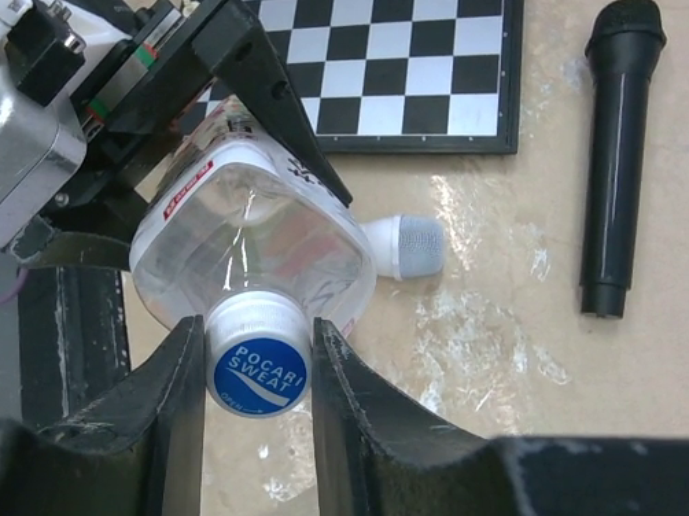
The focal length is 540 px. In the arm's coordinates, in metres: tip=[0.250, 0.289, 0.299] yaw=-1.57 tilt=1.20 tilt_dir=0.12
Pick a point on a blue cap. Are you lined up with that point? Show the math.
Blue cap: at (257, 371)
Where the gripper would land if lowered vertically: (373, 396)
Offset right in the image ≈ 0.004 m
Offset up in the image ≈ -0.012 m (as if seen from straight overhead; perspective puts the point's pixel above the landing spot)
Image right, in the arm's axes = (cos(yaw), sin(yaw)) = (cos(-1.57), sin(-1.57)) = (0.001, -1.000)
Image up, in the arm's axes = (-sin(yaw), cos(yaw)) = (1.000, 0.001)
Move = offset right · image right + offset up · image up = 0.004 · (0.001, -1.000) + (-0.012) · (1.000, 0.001) = (-0.012, -0.004) m
Goal = tip + move = (0.250, 0.289) + (-0.012, -0.004) = (0.238, 0.285) m
Distance to move = √((-0.012)² + (-0.004)²) = 0.013 m
Lined up (within 0.02 m)? 0.013 < 0.02, so yes
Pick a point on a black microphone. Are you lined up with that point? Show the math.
Black microphone: at (616, 155)
Where the gripper would land if lowered vertically: (373, 396)
Offset right in the image ≈ 0.179 m
Offset up in the image ≈ 0.156 m
Image right, in the arm's axes = (cos(yaw), sin(yaw)) = (cos(-1.57), sin(-1.57)) = (0.001, -1.000)
Image up, in the arm's axes = (-sin(yaw), cos(yaw)) = (1.000, 0.001)
Move = offset right · image right + offset up · image up = 0.179 · (0.001, -1.000) + 0.156 · (1.000, 0.001) = (0.156, -0.179) m
Goal = tip + move = (0.250, 0.289) + (0.156, -0.179) = (0.406, 0.110) m
Distance to move = √(0.156² + (-0.179)²) = 0.237 m
Lined up (within 0.02 m)? 0.237 ≥ 0.02, so no
